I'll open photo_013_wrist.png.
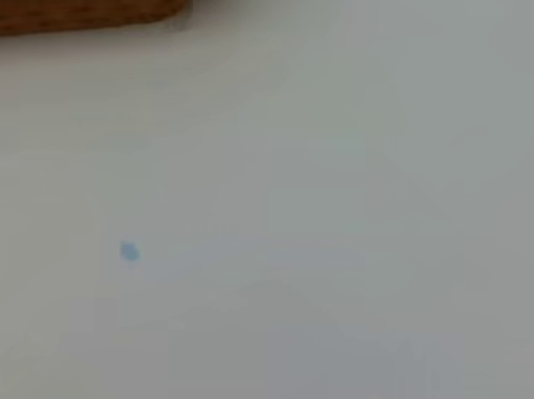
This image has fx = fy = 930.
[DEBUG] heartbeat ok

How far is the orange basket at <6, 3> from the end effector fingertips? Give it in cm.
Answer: Something like 43.2 centimetres.
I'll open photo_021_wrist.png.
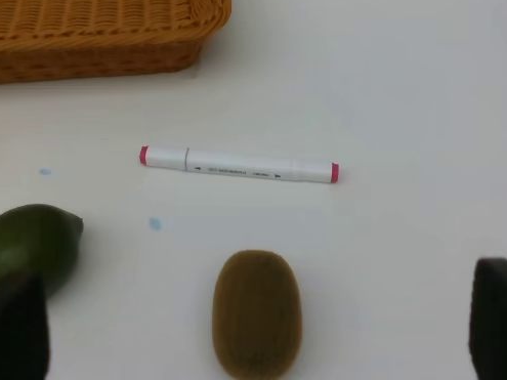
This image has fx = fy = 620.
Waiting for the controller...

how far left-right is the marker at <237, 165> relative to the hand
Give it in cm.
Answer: My estimate is 0.5 centimetres left.
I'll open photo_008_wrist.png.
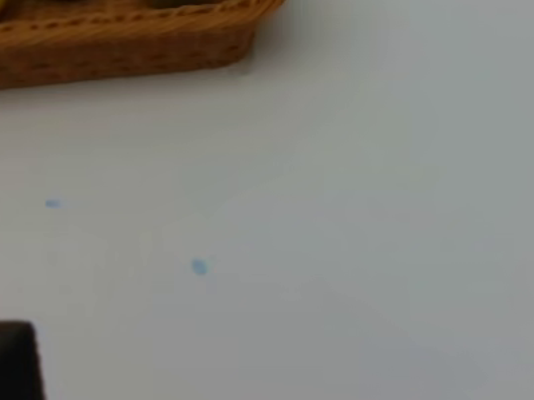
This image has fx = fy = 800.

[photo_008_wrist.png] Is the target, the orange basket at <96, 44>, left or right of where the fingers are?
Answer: Left, as far as I can tell.
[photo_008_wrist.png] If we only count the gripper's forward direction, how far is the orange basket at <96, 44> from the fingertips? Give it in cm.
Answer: Roughly 39.5 centimetres ahead of the tips.
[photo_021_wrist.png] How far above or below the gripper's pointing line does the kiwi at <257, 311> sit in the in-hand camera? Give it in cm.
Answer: Go 15.5 centimetres down.
